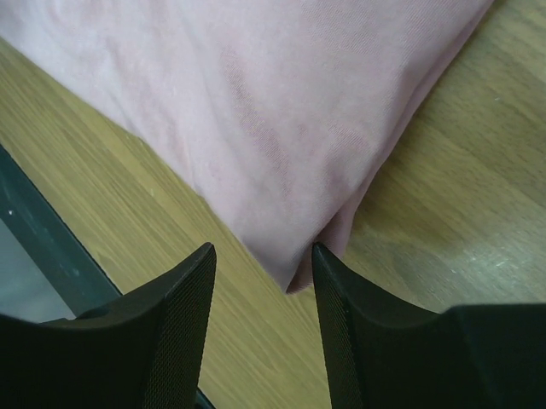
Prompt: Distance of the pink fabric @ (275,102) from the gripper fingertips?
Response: 7 cm.

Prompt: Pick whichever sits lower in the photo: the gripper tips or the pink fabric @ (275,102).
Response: The gripper tips.

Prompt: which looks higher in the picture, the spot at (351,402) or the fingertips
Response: The fingertips.

